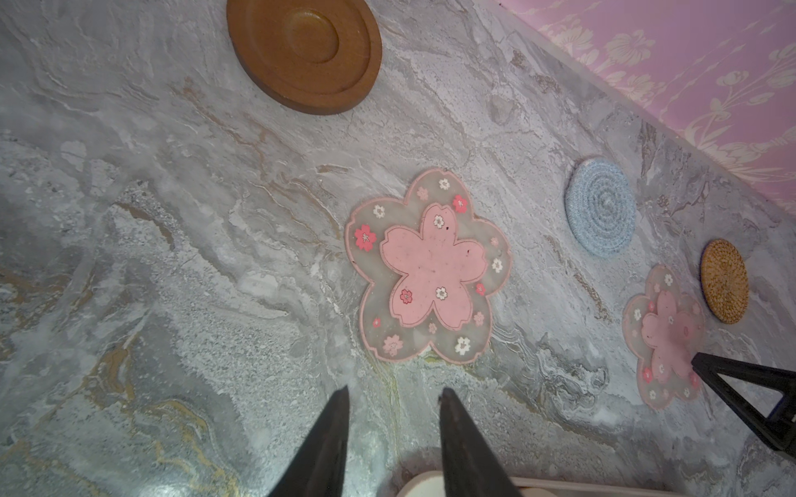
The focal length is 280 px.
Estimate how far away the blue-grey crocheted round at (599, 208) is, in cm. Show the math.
Real size ~ 10.3 cm
Edges: (585, 159), (613, 254)
Size in the image = sqrt((613 - 585)**2 + (254 - 159)**2) = 99 px
Depth = focal length * real size / size in the image = 280 * 10.3 / 99 = 29.1 cm
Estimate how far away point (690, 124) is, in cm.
39.8
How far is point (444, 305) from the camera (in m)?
0.23
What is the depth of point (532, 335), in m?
0.27
